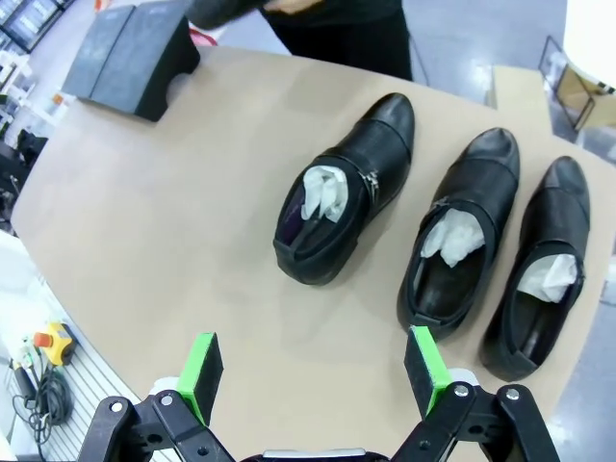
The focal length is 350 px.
So how much further back is the point at (245,87) than the shoes at (342,197), then? No need to be exact. 18 cm
